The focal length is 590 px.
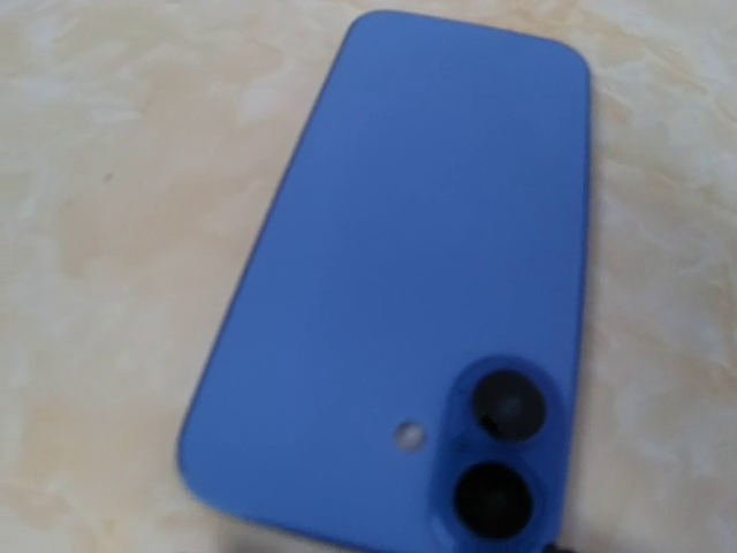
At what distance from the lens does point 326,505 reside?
9.7 cm

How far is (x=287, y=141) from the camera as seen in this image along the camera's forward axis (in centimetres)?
14.9

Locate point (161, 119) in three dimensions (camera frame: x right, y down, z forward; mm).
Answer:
(-55, -43, 154)

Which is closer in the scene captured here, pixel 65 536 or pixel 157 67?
pixel 65 536

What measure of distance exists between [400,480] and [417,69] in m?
0.11

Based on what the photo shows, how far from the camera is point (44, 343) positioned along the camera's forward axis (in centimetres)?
12.0

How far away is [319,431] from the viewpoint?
10.4 centimetres

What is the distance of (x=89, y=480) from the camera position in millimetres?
105

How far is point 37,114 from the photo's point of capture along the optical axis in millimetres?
156

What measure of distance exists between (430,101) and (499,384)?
0.248ft

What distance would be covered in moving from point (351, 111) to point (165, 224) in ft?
0.18

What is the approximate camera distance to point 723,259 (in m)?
0.13

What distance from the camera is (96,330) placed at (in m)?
0.12

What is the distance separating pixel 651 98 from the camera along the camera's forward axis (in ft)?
0.53

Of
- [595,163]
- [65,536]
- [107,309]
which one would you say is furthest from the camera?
[595,163]

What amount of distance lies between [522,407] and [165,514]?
0.07m

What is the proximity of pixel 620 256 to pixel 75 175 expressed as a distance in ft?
0.45

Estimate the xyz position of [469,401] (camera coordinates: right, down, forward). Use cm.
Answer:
(2.0, 2.3, 10.6)

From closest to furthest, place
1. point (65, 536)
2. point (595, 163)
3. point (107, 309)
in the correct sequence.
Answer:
point (65, 536) < point (107, 309) < point (595, 163)

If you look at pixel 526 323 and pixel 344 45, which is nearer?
pixel 526 323

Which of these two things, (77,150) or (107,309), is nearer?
(107,309)

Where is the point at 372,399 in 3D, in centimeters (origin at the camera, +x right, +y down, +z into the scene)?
(0.2, 2.2, 10.7)
